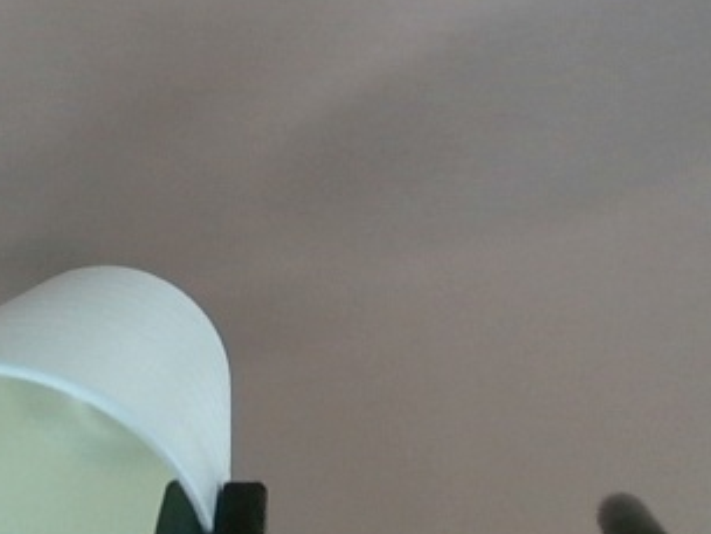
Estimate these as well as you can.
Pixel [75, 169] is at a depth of 0.30 m.
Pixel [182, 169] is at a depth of 0.30 m.
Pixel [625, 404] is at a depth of 0.35 m.
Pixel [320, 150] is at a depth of 0.30 m.
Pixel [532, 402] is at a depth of 0.35 m.
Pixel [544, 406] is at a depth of 0.35 m.
